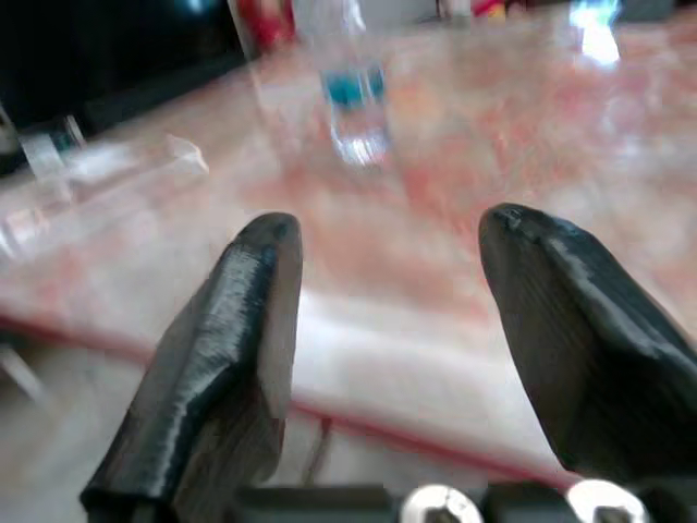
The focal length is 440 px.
Looking at this photo, what's the depth of point (21, 269)? In cm, please. A rough figure will do. 40 centimetres
For my depth test, please say which of point (599, 187) and point (16, 276) is the farther object. point (16, 276)
Estimate depth: point (98, 313). In cm, please. A rough figure will do. 31 centimetres
Say which is more distant from the camera: point (402, 433) or point (691, 226). point (691, 226)
is point (98, 242) further away than 20 centimetres from cam
(Y/N) Y
